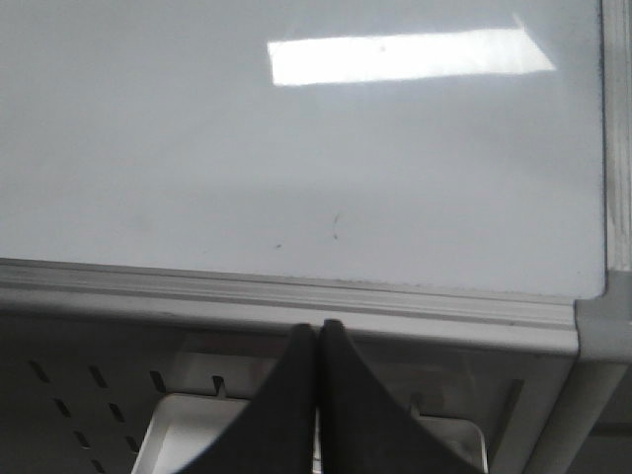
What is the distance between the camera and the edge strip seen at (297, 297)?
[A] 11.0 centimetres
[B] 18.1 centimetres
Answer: [B]
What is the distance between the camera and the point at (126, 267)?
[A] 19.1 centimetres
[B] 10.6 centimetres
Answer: [A]
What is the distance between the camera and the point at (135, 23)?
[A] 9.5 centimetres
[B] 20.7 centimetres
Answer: [B]
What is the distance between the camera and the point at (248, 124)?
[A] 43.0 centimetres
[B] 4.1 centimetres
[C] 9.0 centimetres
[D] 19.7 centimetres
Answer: [D]
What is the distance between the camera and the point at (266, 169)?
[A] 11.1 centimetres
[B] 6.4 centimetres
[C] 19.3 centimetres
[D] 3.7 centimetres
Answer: [C]
